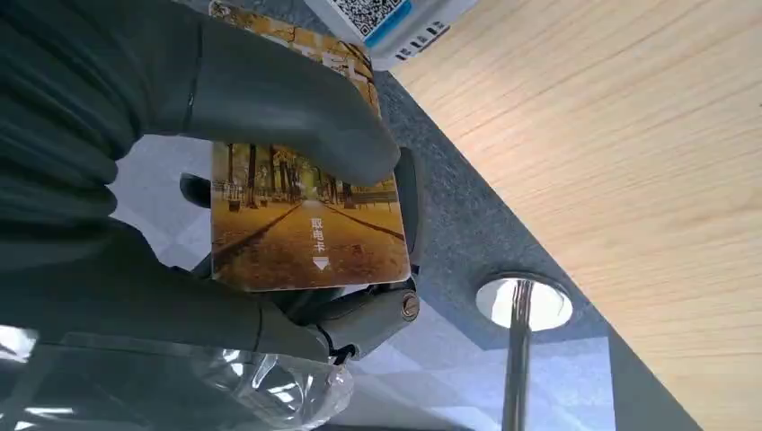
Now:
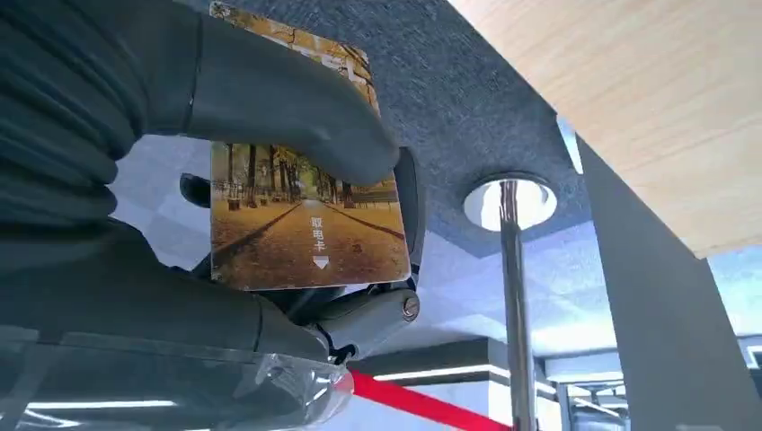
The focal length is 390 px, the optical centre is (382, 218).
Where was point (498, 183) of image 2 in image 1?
[514, 281]
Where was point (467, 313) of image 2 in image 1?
[461, 404]
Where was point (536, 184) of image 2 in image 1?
[553, 289]
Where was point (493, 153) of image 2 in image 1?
[514, 250]
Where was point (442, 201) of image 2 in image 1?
[454, 286]
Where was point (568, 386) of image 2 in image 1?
out of view
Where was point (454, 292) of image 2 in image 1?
[451, 378]
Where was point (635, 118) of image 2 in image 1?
[667, 320]
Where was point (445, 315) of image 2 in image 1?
[436, 400]
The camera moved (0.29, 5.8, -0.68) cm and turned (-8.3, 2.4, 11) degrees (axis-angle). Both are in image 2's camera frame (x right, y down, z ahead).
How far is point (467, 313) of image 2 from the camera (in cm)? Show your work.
Same point in image 1: (461, 404)
Lens distortion: small
Without the rotation = (461, 404) rotated by (8.3, -2.4, -11) degrees = (467, 322)
Disparity in y = 322 - 313 = 9 px, too small to triangulate
Depth ≈ 243.4 cm
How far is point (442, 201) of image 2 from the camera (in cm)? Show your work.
Same point in image 1: (454, 286)
Lens distortion: small
Without the rotation = (454, 286) rotated by (8.3, -2.4, -11) degrees = (443, 216)
Disparity in y = 216 - 201 = 15 px
Pixels from centre = 216 - 218 = -2 px
Depth = (focal length * move down - pixels from centre * move ahead) / disparity = (390 * 5.8 - (-2) * (-0.68)) / 15 = (2262 - 1.36) / 15 = 2260.64 / 15 = 150.7 cm
